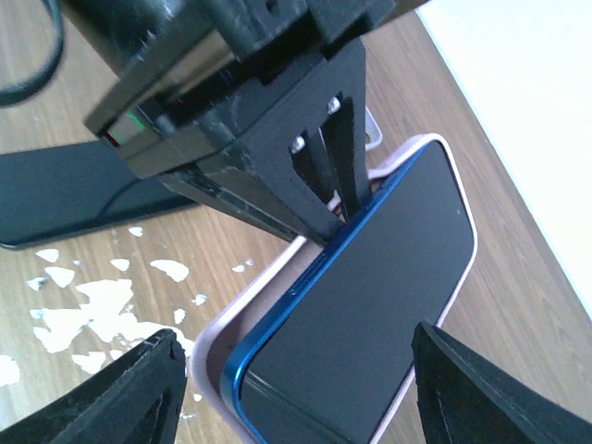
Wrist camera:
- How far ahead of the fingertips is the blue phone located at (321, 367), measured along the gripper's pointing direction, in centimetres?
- 0.6 cm
